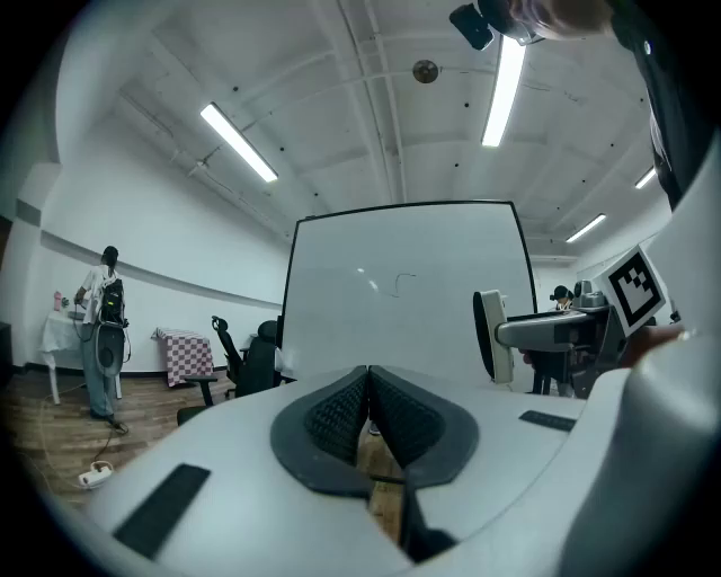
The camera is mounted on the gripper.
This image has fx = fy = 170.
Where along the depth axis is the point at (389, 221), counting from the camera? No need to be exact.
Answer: Approximately 3 ft
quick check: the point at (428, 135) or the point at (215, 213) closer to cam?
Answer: The point at (428, 135)
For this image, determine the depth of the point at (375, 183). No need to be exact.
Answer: Approximately 9 ft
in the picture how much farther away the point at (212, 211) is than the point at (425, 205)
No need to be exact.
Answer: Approximately 4 ft
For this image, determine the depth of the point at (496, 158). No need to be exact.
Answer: Approximately 6 ft
